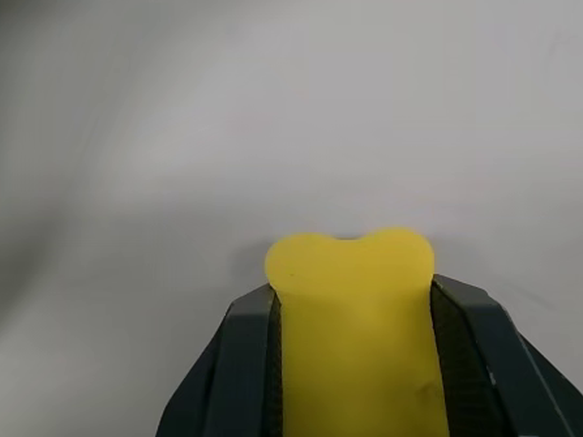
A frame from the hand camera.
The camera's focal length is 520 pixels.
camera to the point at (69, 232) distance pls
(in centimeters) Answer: The depth is 11.7 centimeters.
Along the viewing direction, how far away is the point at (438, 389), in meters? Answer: 0.085 meters from the camera.
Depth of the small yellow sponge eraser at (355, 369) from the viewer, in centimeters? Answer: 8.7 centimeters.
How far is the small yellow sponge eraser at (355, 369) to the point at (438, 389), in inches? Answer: It comes to 0.6 inches.
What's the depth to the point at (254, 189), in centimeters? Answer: 12.3 centimeters.
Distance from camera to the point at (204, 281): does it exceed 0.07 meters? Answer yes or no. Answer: yes
